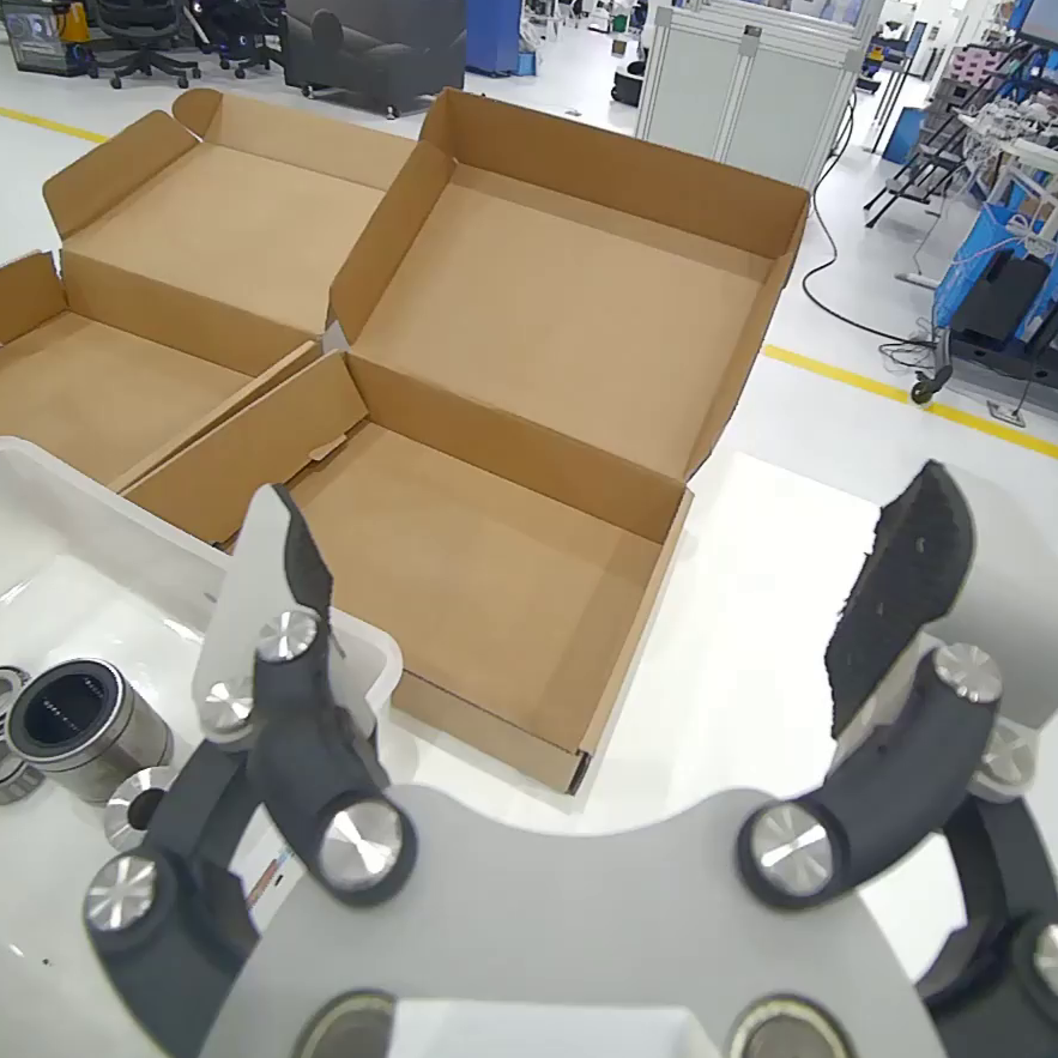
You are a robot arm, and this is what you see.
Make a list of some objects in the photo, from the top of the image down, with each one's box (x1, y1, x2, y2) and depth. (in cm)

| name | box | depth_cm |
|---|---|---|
| open brown cardboard box | [43, 89, 413, 349] | 56.7 |
| open brown cardboard box | [128, 91, 806, 790] | 46.3 |

